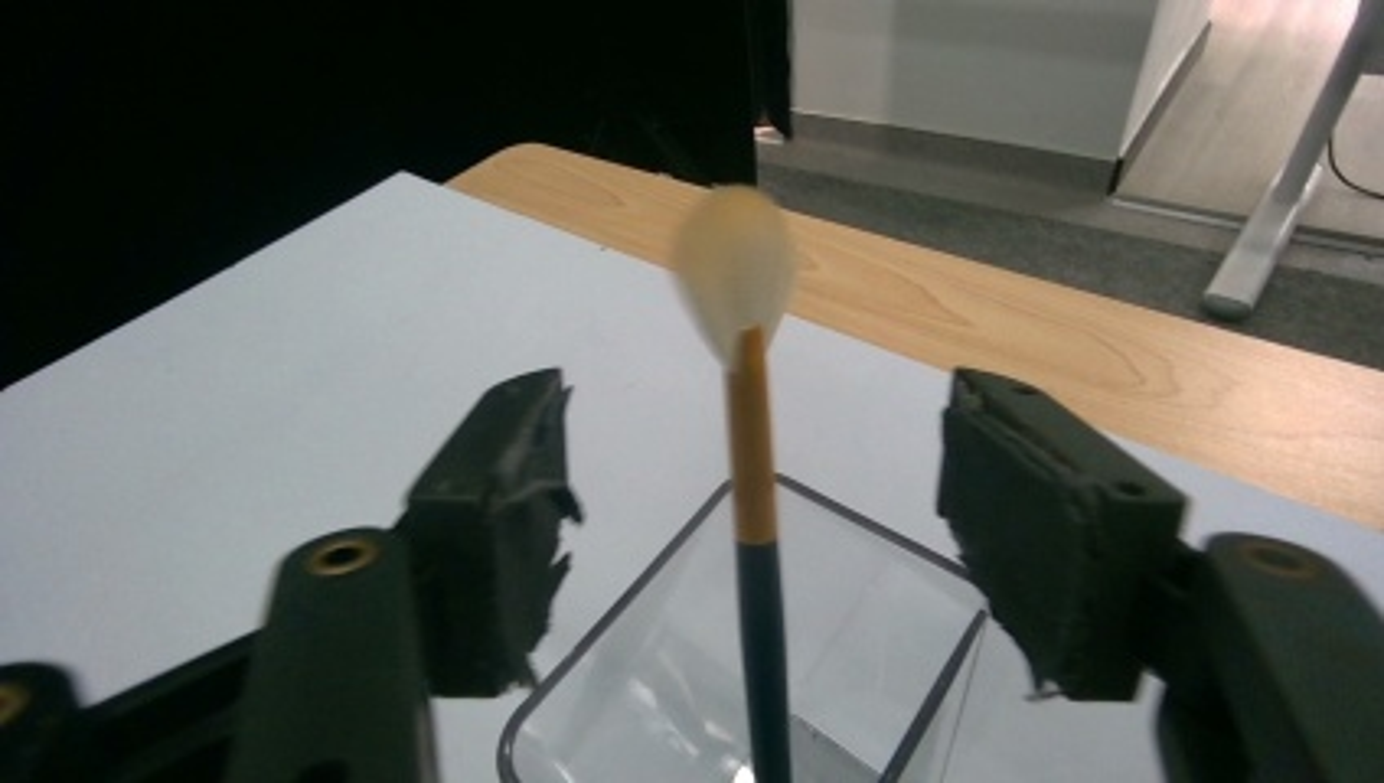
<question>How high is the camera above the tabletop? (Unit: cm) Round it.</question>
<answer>20 cm</answer>
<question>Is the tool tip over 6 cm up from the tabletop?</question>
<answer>yes</answer>
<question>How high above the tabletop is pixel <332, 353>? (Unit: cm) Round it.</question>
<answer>0 cm</answer>
